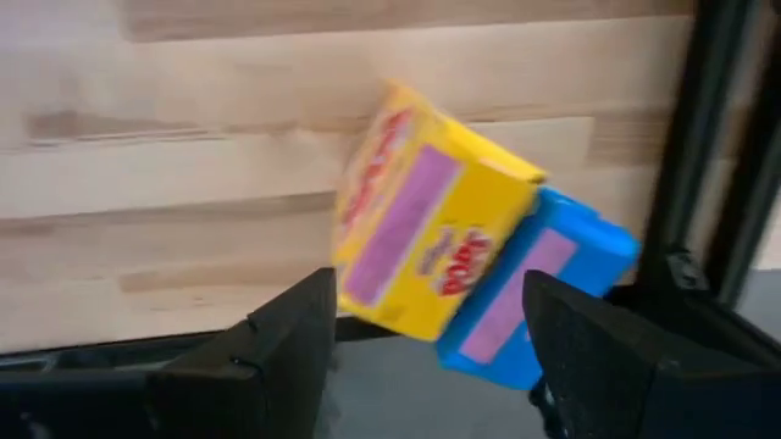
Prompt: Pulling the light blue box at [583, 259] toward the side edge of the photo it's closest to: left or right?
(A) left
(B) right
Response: (B) right

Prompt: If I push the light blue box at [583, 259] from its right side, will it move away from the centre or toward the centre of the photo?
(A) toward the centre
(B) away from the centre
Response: (A) toward the centre

